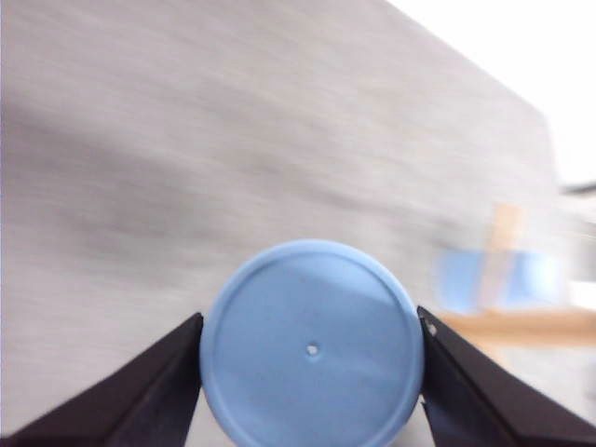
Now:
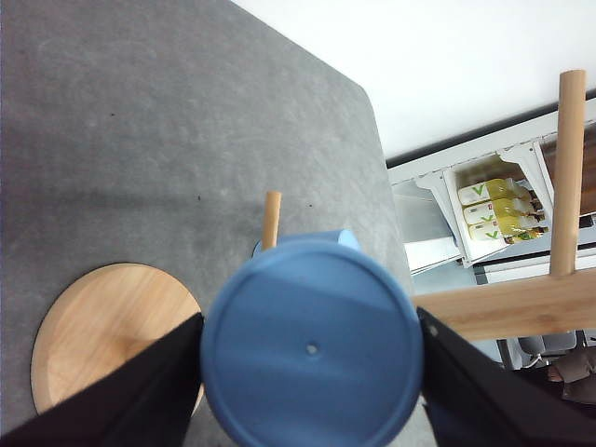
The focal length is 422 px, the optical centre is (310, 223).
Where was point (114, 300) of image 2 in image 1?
hidden
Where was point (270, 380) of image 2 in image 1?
moved
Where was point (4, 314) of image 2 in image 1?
hidden
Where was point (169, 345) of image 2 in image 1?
on the gripper
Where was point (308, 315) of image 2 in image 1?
moved
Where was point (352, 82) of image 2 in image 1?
[529, 105]
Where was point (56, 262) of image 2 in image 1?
hidden
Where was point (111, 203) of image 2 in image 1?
[342, 209]
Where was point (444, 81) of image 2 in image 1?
out of view
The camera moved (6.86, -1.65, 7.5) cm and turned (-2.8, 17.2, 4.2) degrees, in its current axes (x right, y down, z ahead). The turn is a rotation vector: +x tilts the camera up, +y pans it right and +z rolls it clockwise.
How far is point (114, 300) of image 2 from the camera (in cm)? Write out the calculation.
Same point in image 1: hidden, so can't triangulate
Depth ≈ 33.2 cm
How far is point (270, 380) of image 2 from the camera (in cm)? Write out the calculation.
Same point in image 1: it moved, so can't triangulate
Depth ≈ 10.5 cm
